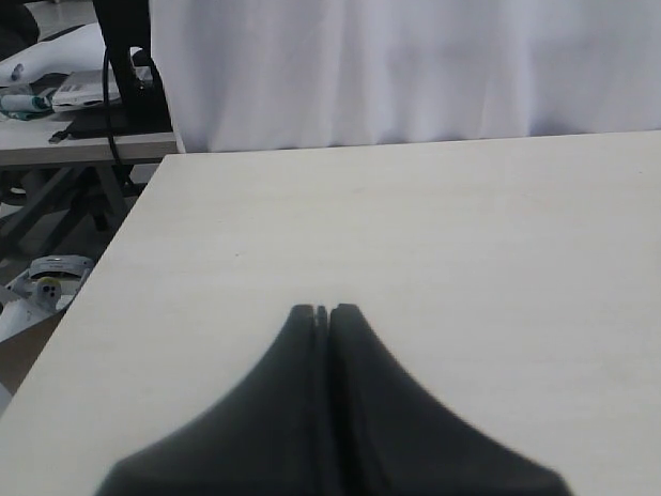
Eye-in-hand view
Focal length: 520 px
the surface at (170, 415) camera distance - 13.7 inches
depth at the surface at (424, 411) - 2.9 inches
farther item, the surface at (412, 83) vs the surface at (348, 342) - The surface at (412, 83)
range the surface at (424, 411) to the surface at (234, 61) - 24.8 inches
spatial distance the surface at (152, 55) to the surface at (170, 415) - 18.3 inches
viewer distance to the surface at (486, 341) - 15.1 inches
the surface at (152, 55) depth - 25.1 inches
